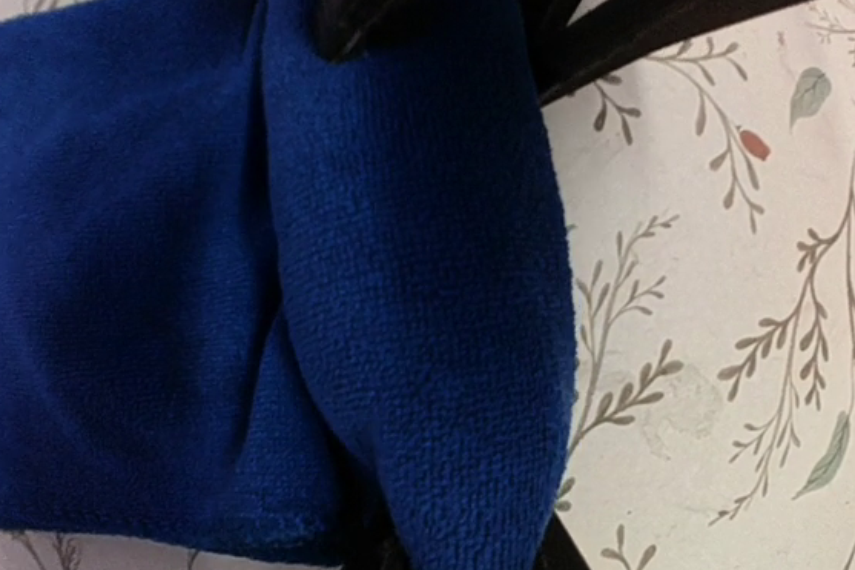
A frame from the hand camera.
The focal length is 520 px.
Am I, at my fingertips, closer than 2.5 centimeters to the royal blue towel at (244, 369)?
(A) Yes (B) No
(B)
